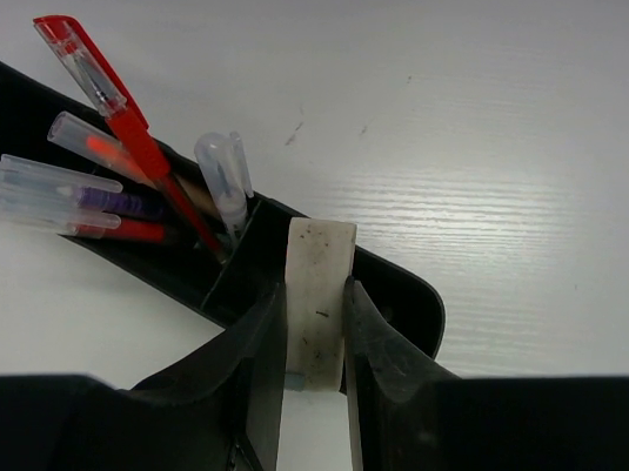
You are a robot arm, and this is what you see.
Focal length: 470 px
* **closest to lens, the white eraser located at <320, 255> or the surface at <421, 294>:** The white eraser located at <320, 255>
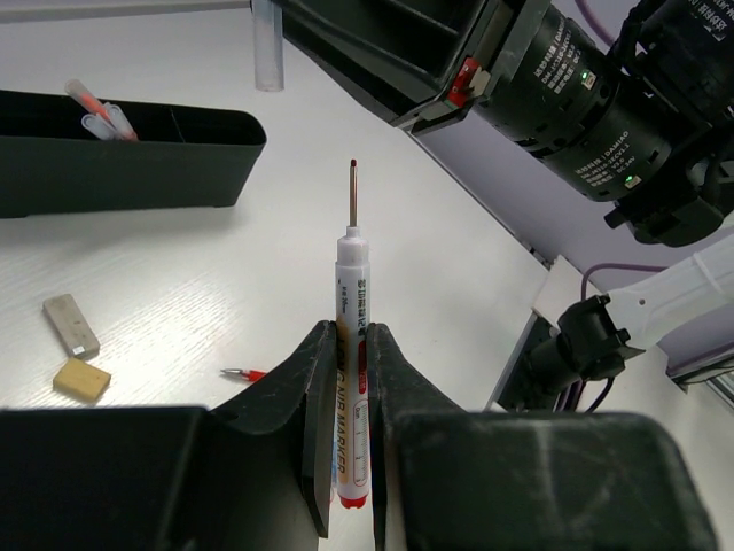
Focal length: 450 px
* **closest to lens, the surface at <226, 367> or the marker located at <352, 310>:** The marker located at <352, 310>
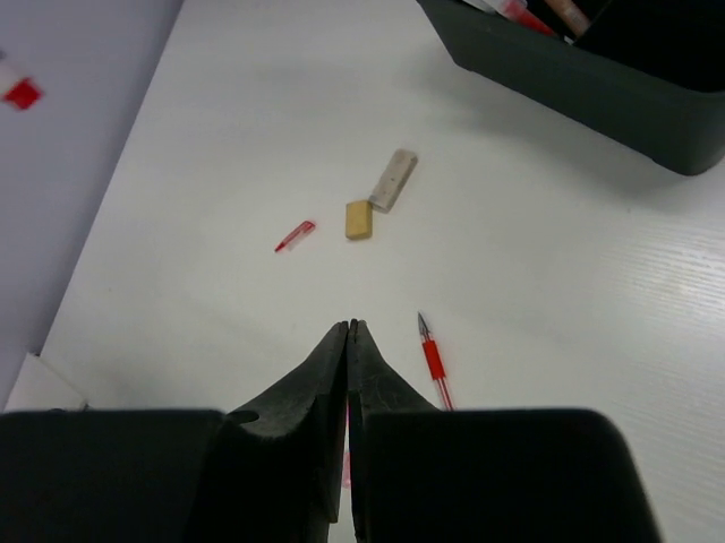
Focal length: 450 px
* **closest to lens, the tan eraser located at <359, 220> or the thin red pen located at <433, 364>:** The thin red pen
